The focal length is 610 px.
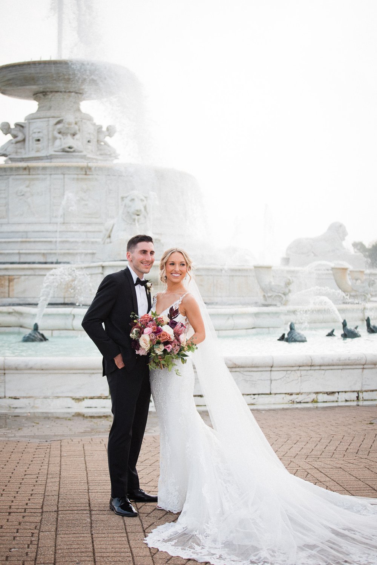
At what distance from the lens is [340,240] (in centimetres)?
2831

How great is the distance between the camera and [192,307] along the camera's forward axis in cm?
412

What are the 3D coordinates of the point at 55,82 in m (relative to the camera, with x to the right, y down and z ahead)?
(-5.49, -8.29, 25.19)

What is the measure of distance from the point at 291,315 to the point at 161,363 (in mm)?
12045

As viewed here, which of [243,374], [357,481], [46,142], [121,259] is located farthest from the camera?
[46,142]

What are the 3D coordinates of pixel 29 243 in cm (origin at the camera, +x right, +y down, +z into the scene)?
(-571, -139, 2188)

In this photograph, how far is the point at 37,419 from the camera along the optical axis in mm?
6801

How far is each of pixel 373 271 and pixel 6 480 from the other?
2449cm

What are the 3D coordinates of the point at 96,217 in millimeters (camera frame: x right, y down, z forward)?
(-3557, -2524, 23453)

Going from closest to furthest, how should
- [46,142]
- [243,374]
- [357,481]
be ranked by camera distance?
[357,481] < [243,374] < [46,142]

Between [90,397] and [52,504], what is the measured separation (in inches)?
117

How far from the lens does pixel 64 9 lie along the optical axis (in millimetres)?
29562

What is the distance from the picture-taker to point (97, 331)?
3928mm

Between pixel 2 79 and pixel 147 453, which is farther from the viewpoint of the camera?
pixel 2 79

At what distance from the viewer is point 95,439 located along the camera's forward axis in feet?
19.8

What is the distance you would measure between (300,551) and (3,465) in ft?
9.11

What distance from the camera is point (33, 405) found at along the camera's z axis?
7.01 meters

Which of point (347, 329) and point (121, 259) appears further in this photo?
point (121, 259)

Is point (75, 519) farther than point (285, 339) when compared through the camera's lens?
No

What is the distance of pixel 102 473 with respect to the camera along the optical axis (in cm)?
491

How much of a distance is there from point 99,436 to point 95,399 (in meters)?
0.98

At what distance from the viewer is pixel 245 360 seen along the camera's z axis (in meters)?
7.41

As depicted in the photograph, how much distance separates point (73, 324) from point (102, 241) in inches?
174
